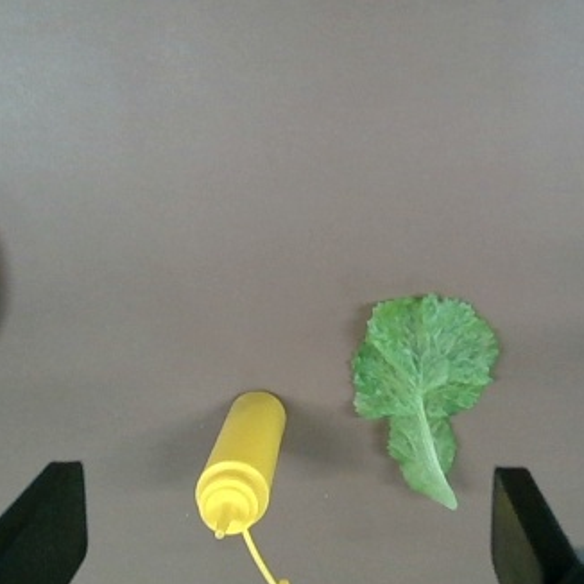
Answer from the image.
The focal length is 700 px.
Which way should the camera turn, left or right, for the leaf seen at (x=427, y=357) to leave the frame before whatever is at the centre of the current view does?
Left

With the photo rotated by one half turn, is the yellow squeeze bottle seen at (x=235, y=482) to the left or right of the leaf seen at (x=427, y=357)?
Right

